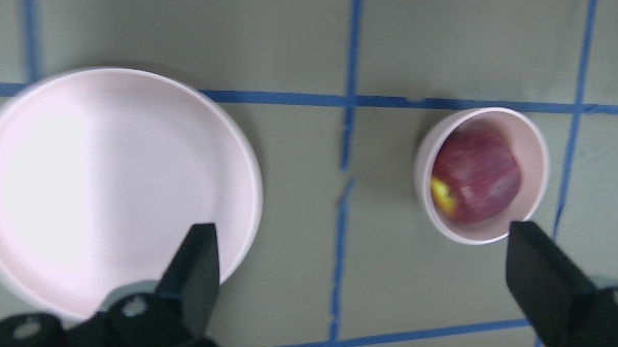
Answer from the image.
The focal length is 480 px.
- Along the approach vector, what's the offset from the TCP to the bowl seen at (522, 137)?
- 0.268 m along the approach axis.
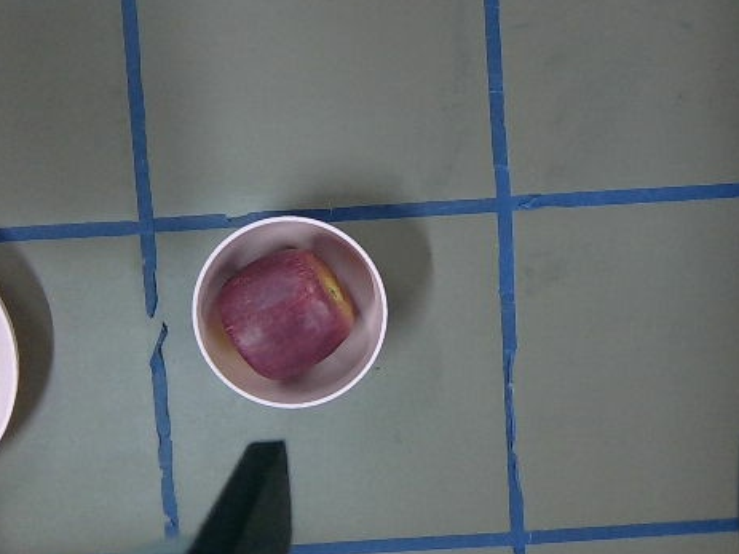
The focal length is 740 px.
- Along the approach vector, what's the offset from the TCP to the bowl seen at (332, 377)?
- 0.305 m along the approach axis.
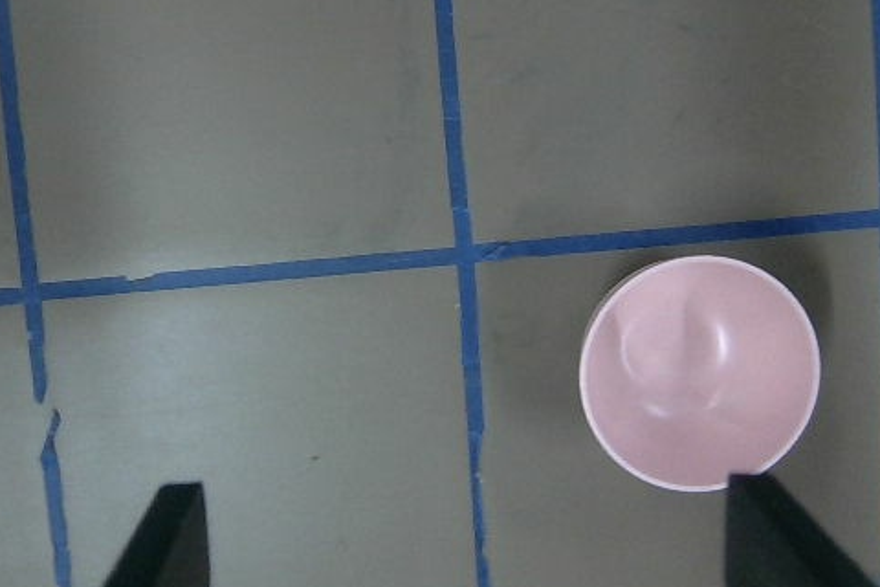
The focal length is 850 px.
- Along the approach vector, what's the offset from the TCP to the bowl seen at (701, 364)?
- 0.311 m along the approach axis.
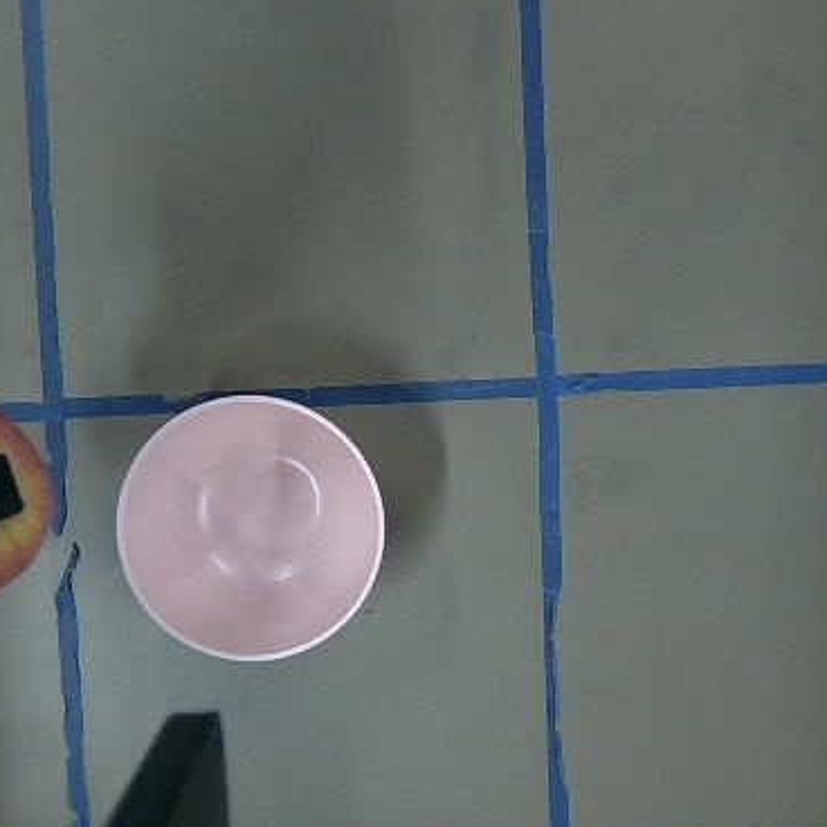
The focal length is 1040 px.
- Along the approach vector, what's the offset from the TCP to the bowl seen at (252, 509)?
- 0.352 m along the approach axis.
